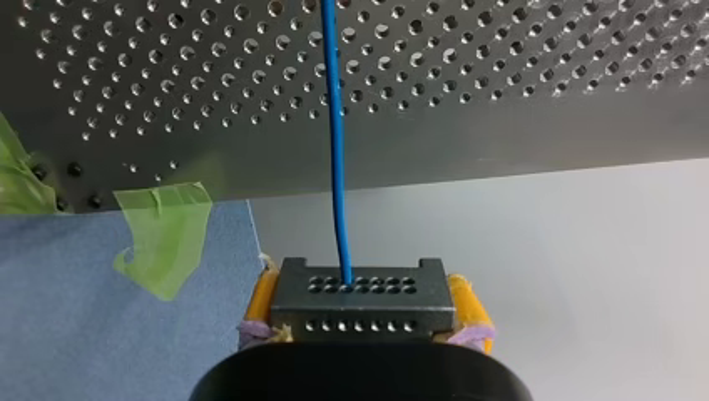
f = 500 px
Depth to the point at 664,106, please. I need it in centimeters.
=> 33.4 centimeters
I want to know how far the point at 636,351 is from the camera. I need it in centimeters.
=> 67.5 centimeters
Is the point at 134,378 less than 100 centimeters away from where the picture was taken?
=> yes
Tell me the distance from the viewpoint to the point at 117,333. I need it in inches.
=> 20.5 inches
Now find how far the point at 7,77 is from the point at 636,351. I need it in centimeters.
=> 74.5 centimeters
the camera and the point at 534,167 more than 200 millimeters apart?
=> yes
